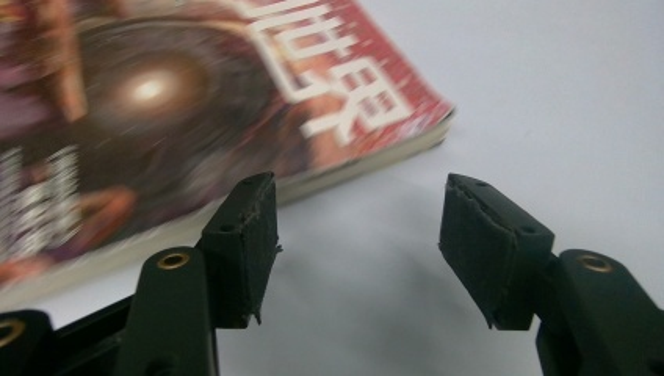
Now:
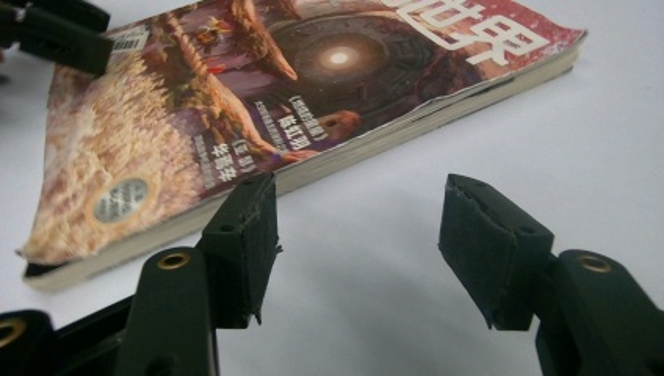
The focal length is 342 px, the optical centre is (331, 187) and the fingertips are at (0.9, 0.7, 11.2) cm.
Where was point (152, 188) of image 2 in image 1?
out of view
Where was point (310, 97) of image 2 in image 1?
[86, 154]
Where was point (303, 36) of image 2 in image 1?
[114, 49]
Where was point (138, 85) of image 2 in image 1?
out of view
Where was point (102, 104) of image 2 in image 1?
out of view
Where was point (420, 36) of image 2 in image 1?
[262, 70]
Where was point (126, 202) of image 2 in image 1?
out of view
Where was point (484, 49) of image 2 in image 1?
[333, 108]
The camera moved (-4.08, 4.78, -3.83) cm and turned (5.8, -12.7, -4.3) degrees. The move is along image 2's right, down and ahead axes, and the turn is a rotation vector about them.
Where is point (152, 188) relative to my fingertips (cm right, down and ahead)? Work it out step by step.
Same point in image 1: out of view, so can't triangulate
Depth by eye ≈ 14.6 cm
Right of the camera = (x - centre x) × depth / focal length = (152 - 331) × 14.6 / 342 = -7.6 cm
Down from the camera = (y - centre y) × depth / focal length = (188 - 187) × 14.6 / 342 = 0.0 cm
Offset = (right, down, depth) - fingertips = (-7.6, 0.0, 14.6) - (0.9, 0.7, 11.2) = (-8.5, -0.7, 3.4) cm
Between the fingers? no
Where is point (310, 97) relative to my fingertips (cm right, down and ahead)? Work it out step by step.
Same point in image 1: (86, 154)
Lens distortion: small
With the camera's turn undone = (86, 154) rotated by (-5.8, 12.7, 4.3) degrees = (189, 177)
Parallax in x = 189 - 310 = -121 px
Pixels from centre = 189 - 331 = -142 px
Depth = (focal length × move right - pixels from centre × move ahead) / parallax = (342 × (-4.08) - (-142) × (-3.83)) / (-121) = (-1395.36 - 543.86) / (-121) = -1939.22 / (-121) = 16.0 cm
Right of the camera = (x - centre x) × depth / focal length = (310 - 331) × 16.0 / 342 = -1.0 cm
Down from the camera = (y - centre y) × depth / focal length = (97 - 187) × 16.0 / 342 = -4.2 cm
Offset = (right, down, depth) - fingertips = (-1.0, -4.2, 16.0) - (0.9, 0.7, 11.2) = (-1.9, -4.9, 4.8) cm
Between the fingers? no
